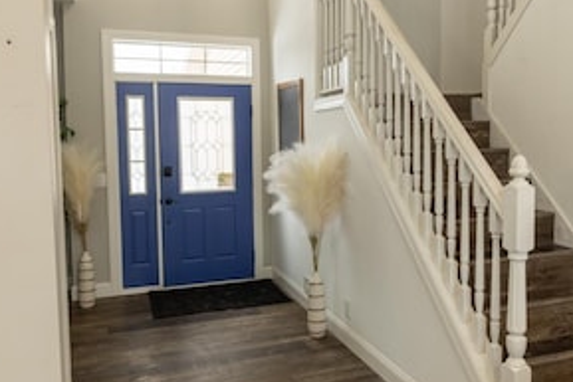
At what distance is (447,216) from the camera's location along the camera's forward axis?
304cm

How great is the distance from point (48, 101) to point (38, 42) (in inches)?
6.8

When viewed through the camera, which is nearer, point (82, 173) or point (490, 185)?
point (490, 185)

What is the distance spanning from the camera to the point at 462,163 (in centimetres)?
268

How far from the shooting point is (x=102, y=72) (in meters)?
5.50

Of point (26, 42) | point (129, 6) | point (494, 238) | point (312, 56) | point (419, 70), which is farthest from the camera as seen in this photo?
point (129, 6)

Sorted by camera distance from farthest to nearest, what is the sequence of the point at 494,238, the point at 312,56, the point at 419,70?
the point at 312,56 > the point at 419,70 > the point at 494,238

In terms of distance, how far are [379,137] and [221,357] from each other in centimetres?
185

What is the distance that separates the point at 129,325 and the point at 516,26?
368cm

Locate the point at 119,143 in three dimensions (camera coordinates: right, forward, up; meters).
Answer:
(-1.53, 5.59, 0.45)

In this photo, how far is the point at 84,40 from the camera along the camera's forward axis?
542 centimetres

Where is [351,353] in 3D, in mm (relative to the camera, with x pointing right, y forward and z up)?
(469, 3964, -1121)

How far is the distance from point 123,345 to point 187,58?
110 inches

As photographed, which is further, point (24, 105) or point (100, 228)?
point (100, 228)

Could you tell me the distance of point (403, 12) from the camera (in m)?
5.50

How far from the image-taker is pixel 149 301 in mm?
5403

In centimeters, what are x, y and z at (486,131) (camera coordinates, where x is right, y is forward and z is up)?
(146, 400, 43)

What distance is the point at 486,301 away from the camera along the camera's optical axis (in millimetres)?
3039

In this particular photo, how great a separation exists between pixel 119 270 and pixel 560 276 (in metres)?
4.02

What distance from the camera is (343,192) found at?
406cm

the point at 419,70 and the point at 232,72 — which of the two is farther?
the point at 232,72

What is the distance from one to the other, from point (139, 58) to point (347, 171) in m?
2.67

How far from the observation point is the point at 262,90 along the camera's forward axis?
589 centimetres
